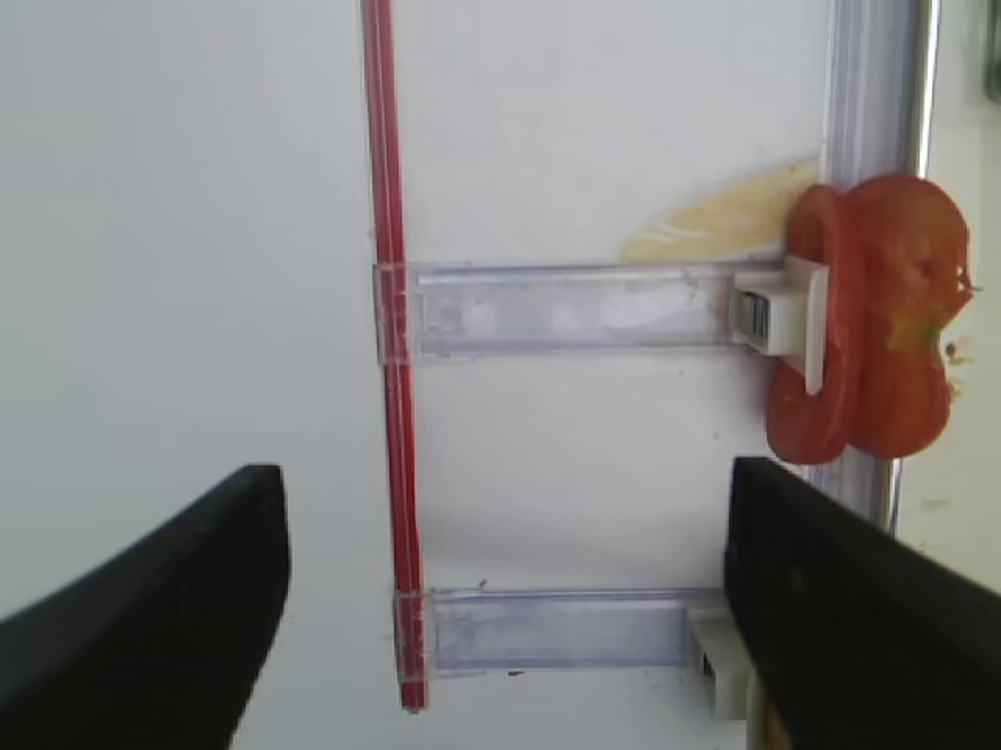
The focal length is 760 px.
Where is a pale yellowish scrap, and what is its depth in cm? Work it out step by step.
Pixel: (712, 238)
Endpoints: (626, 260), (797, 198)
Size in pixels = √((797 − 626)² + (260 − 198)²) = 182 px
Real size ≈ 6.5 cm
Distance from the camera = focal length × real size / size in pixels = 760 × 6.5 / 182 = 27.1 cm
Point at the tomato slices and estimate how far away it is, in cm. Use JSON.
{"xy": [868, 360], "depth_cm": 25.3}
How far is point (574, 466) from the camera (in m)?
0.31
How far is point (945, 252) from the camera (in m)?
0.23
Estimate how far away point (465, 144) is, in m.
0.28
